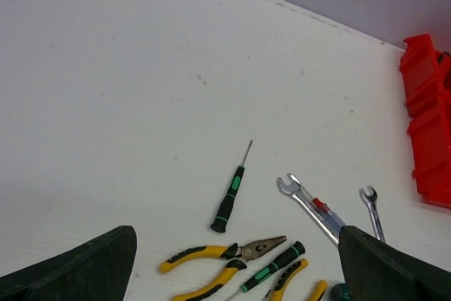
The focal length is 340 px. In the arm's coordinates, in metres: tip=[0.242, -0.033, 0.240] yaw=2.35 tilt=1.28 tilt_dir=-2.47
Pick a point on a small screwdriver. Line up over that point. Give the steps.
Small screwdriver: pixel (218, 225)
Spot straight below the gripper: (164, 290)
Gap right in the picture: about 0.057 m
Gap up in the picture: about 0.078 m
Picture right, in the arm's axes = (cos(yaw), sin(yaw)) = (cos(2.35), sin(2.35)) = (-0.703, 0.711)
Picture up, in the arm's axes = (-sin(yaw), cos(yaw)) = (-0.711, -0.703)
Move = gap right * picture right + gap up * picture up = 0.057 * (-0.703, 0.711) + 0.078 * (-0.711, -0.703) = (-0.096, -0.014) m
Goal = tip + move = (0.242, -0.033) + (-0.096, -0.014) = (0.146, -0.047) m
Length of the move = sqrt((-0.096)^2 + (-0.014)^2) = 0.097 m
Lined up before the move (within 0.02 m)? 0.097 >= 0.02, so no
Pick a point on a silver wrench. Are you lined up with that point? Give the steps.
Silver wrench: pixel (369, 199)
Spot straight below the gripper: (164, 290)
Gap right in the picture: about 0.299 m
Gap up in the picture: about 0.148 m
Picture right, in the arm's axes = (cos(yaw), sin(yaw)) = (cos(2.35), sin(2.35)) = (-0.703, 0.711)
Picture up, in the arm's axes = (-sin(yaw), cos(yaw)) = (-0.711, -0.703)
Move = gap right * picture right + gap up * picture up = 0.299 * (-0.703, 0.711) + 0.148 * (-0.711, -0.703) = (-0.315, 0.109) m
Goal = tip + move = (0.242, -0.033) + (-0.315, 0.109) = (-0.073, 0.076) m
Length of the move = sqrt((-0.315)^2 + 0.109^2) = 0.333 m
Lined up (within 0.02 m)? 0.333 >= 0.02, so no
